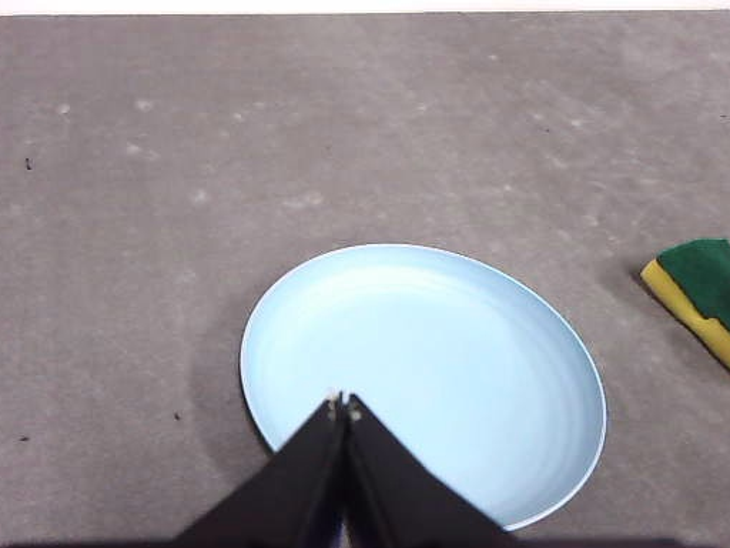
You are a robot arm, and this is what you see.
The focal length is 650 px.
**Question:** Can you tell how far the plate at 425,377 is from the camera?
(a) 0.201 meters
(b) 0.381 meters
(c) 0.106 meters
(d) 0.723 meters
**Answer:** (b) 0.381 meters

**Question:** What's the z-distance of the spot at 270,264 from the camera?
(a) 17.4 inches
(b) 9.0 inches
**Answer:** (a) 17.4 inches

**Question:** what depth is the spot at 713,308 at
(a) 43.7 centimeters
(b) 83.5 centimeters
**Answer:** (a) 43.7 centimeters

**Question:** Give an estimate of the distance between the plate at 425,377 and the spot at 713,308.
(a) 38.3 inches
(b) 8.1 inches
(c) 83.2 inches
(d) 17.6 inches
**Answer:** (b) 8.1 inches

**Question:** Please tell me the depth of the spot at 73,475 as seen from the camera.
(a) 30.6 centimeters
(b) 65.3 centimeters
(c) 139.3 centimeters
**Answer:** (a) 30.6 centimeters

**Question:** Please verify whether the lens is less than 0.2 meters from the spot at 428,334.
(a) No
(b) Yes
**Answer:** (a) No

